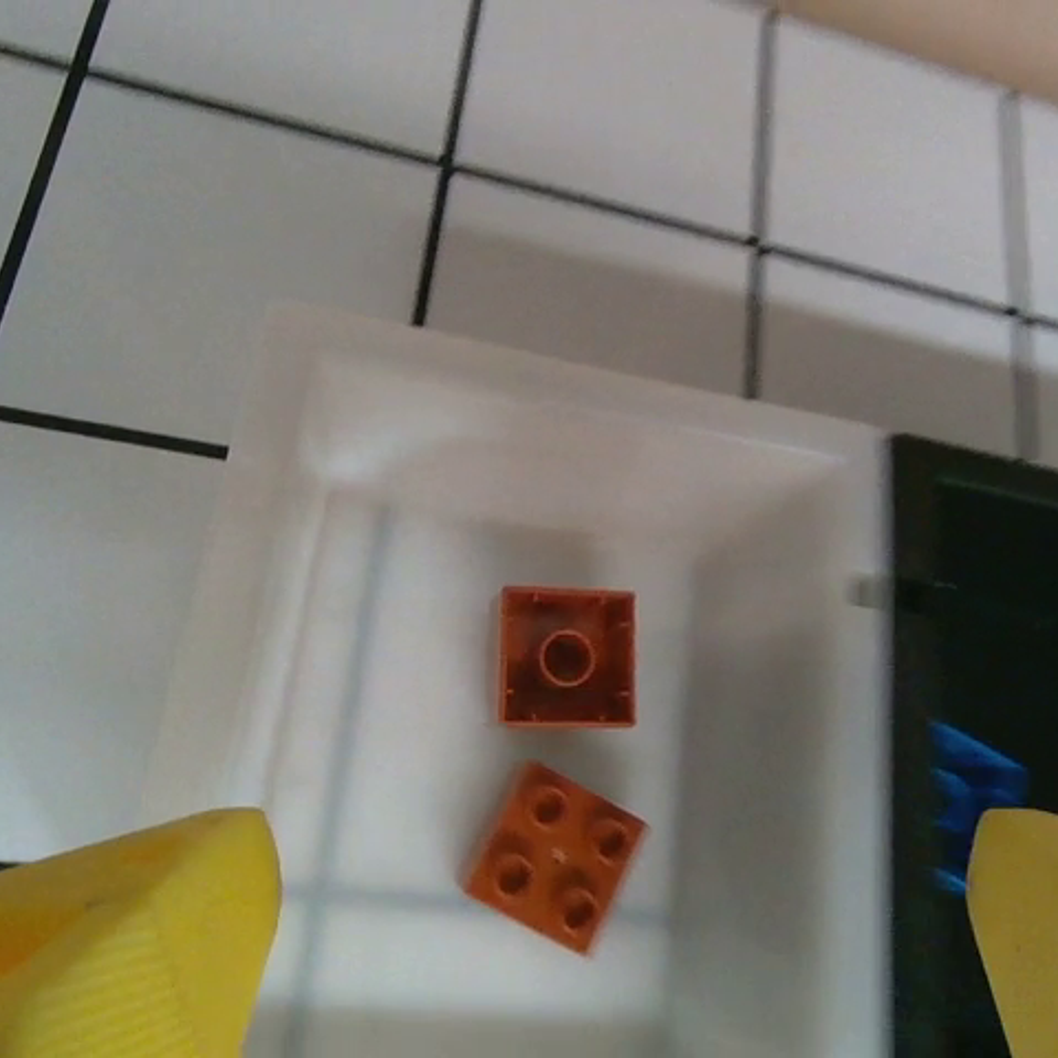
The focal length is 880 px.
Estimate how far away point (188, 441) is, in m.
0.215
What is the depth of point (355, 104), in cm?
25.3
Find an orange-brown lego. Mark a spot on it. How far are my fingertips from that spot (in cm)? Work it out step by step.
Where the fingertips would meet: at (621, 851), depth ≈ 9.4 cm
Orange-brown lego: at (552, 860), depth ≈ 19.1 cm
Ahead = object depth - fingertip depth = 19.1 - 9.4 = 9.7 cm
Right of the fingertips ≈ -1.4 cm
Down from the fingertips ≈ 3.7 cm
Straight-line distance = √(ahead² + right² + down²) = √(9.7² + (-1.4)² + 3.7²) = 10.5 cm
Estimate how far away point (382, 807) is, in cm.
20.4
